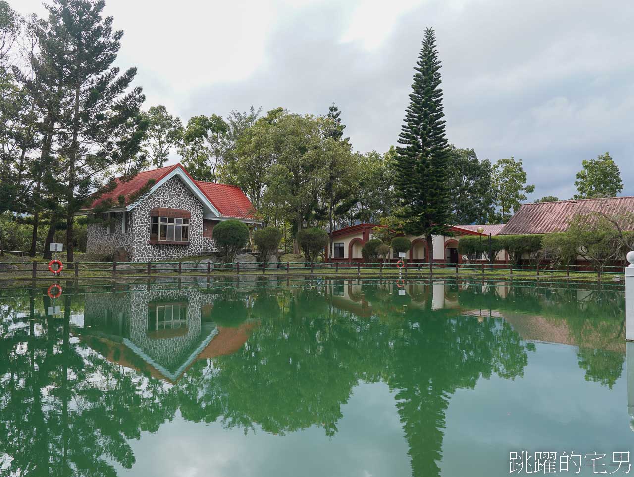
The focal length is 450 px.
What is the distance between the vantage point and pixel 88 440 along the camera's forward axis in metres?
3.71

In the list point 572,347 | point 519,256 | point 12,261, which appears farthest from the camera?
point 519,256

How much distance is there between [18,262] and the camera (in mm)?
19172

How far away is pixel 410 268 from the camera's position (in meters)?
32.5

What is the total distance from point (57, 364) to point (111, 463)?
313cm

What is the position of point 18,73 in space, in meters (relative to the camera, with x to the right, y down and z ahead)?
(-13.84, -7.64, 20.69)

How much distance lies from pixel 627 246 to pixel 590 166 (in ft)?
69.9

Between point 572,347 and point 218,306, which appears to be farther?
point 218,306

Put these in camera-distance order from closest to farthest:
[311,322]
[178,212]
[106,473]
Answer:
[106,473]
[311,322]
[178,212]

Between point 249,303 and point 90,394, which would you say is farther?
point 249,303

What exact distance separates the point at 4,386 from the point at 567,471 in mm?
5626

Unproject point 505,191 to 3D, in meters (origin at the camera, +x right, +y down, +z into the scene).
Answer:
(20.41, -5.03, 48.25)

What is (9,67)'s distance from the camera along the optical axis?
872 inches

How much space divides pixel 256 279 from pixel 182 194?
25.6ft

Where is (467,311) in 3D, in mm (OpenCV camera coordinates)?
(3829, 1849, 11344)

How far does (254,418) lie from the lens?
429 centimetres

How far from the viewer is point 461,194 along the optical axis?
48406 mm

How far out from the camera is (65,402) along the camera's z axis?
4543 mm

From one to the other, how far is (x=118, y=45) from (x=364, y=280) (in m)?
17.2

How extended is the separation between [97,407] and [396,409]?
9.73ft

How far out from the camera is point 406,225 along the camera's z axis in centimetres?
3184

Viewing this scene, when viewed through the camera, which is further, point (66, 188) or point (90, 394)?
point (66, 188)

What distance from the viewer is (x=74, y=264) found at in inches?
890
